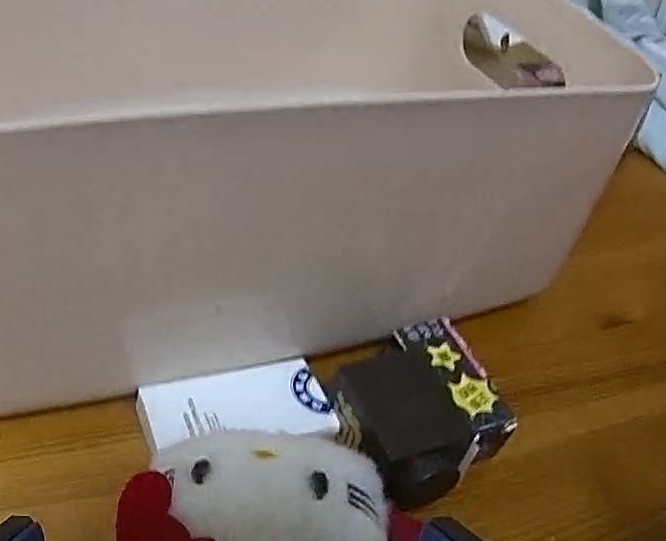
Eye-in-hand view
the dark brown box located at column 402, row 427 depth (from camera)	22.3 cm
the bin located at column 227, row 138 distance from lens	17.5 cm
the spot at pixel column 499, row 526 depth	23.8 cm
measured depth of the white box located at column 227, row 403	23.7 cm
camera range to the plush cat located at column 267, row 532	16.9 cm
